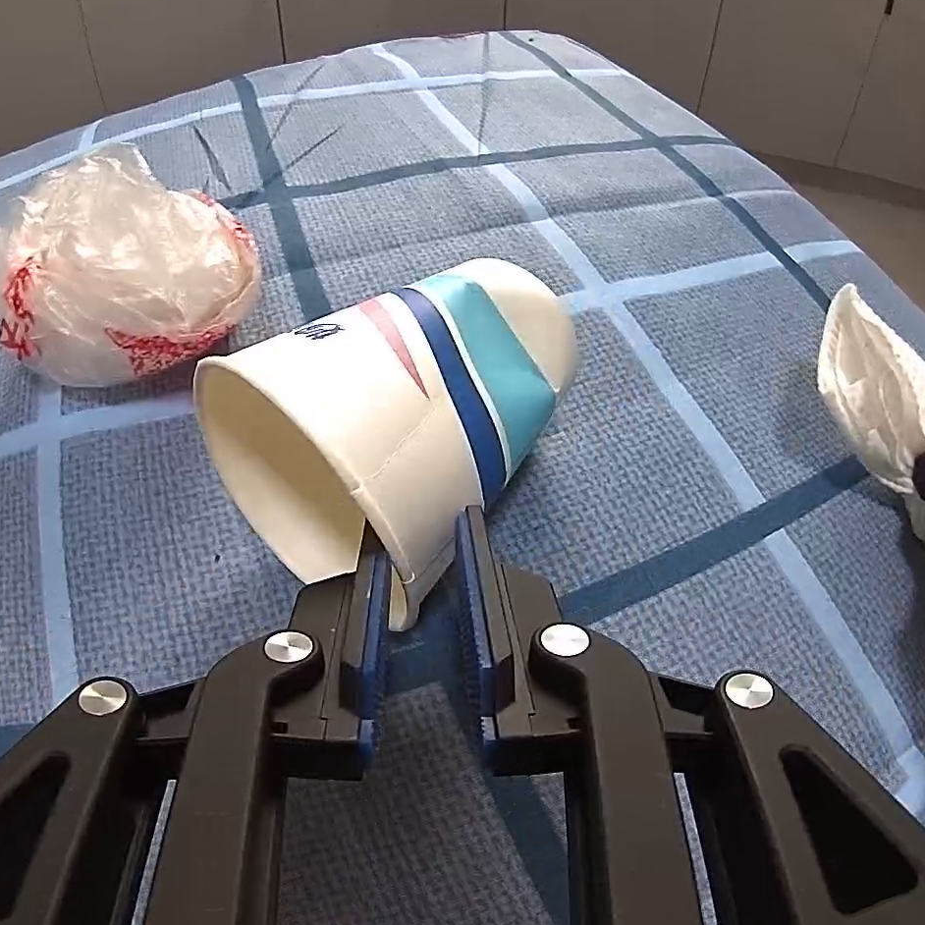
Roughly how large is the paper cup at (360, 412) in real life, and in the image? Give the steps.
Actual size ≈ 8.5 cm
Opposite edges: (270, 547), (458, 266)
Size in pixels = √((458 − 270)² + (547 − 266)²) = 338 px
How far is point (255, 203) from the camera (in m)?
0.261
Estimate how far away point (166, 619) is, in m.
0.145
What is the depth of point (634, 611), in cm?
14.7
